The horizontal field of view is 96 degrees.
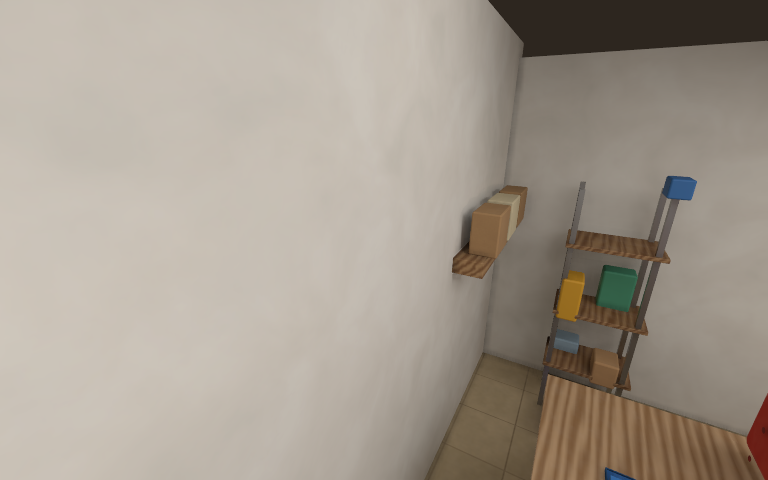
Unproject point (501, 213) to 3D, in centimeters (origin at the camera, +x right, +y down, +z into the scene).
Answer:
(55.3, -12.5, 162.6)

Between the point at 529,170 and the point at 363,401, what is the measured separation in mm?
1986

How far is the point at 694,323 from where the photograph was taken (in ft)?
7.213

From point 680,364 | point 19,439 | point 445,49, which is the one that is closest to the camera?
point 19,439

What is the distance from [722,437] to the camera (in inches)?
52.79

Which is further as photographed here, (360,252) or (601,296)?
(601,296)

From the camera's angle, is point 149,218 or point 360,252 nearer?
point 149,218

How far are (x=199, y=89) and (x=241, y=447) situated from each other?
2.031 feet

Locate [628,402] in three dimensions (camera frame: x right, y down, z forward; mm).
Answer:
(1065, 708, 1503)

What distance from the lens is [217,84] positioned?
0.485 meters

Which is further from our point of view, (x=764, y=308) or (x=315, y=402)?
(x=764, y=308)

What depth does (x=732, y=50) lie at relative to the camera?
1.783m

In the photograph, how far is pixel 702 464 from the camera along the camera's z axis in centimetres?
123.4

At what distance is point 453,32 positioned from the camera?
1.205 metres

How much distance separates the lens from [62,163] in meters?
0.354

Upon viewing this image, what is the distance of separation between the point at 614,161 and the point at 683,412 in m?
1.802

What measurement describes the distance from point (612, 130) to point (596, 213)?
1.723 ft

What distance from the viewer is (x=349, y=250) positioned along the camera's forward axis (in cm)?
85.8

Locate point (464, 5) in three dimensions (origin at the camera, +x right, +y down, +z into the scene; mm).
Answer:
(292, -851, 1252)

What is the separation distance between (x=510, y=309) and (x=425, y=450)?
4.415 ft

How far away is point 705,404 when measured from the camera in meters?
2.297

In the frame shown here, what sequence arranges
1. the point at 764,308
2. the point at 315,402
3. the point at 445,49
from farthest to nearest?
the point at 764,308
the point at 445,49
the point at 315,402

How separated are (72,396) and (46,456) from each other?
6.5 centimetres
